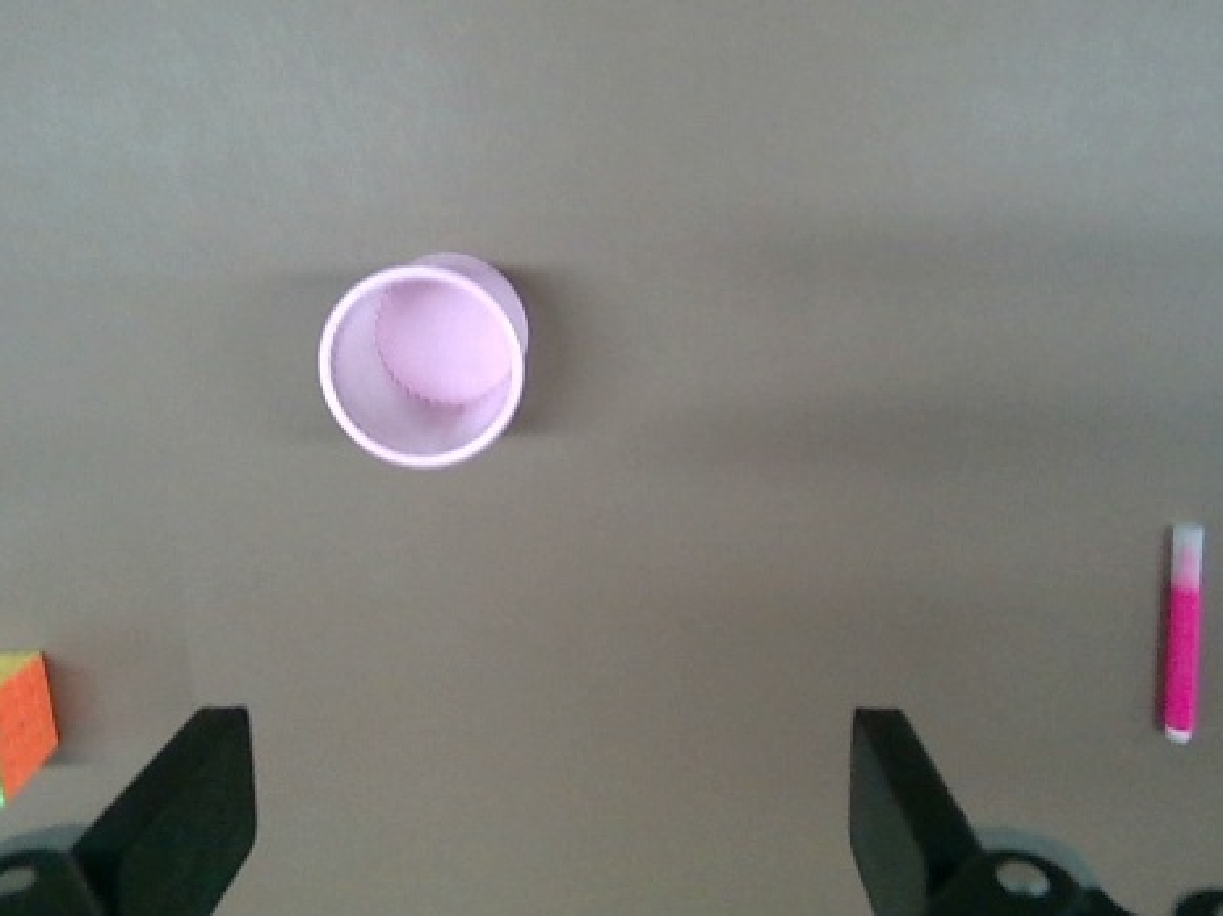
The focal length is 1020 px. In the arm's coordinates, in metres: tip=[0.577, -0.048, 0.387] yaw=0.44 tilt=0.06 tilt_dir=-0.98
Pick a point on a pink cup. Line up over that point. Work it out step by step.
Pink cup: pixel (421, 360)
Spot straight below the gripper: (591, 397)
Gap right in the picture ≈ -0.090 m
Gap up in the picture ≈ 0.022 m
Picture right, in the arm's axes = (cos(yaw), sin(yaw)) = (cos(0.44), sin(0.44)) = (0.905, 0.426)
Picture up, in the arm's axes = (-sin(yaw), cos(yaw)) = (-0.426, 0.905)
Move = gap right · picture right + gap up · picture up = -0.090 · (0.905, 0.426) + 0.022 · (-0.426, 0.905) = (-0.091, -0.018) m
New position = tip + move = (0.577, -0.048) + (-0.091, -0.018) = (0.486, -0.066) m
Distance to move = √((-0.091)² + (-0.018)²) = 0.093 m
Lined up before the move (within 0.02 m)? 0.093 ≥ 0.02, so no
